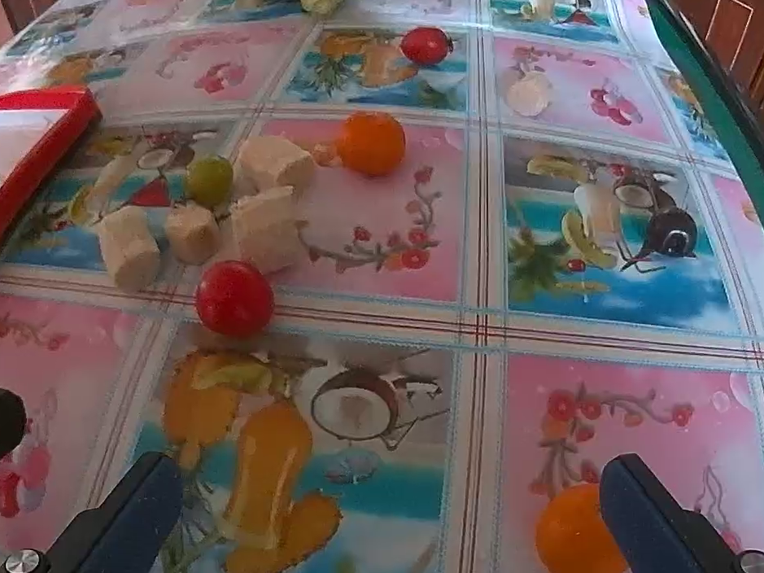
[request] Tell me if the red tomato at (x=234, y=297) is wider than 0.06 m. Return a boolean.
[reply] false
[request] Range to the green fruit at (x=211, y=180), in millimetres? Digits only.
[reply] 237
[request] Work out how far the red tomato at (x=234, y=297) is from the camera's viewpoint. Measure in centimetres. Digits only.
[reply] 18.9
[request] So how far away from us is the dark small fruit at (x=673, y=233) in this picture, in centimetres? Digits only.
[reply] 21.4
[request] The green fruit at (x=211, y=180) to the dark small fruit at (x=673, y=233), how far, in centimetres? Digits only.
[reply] 23.1
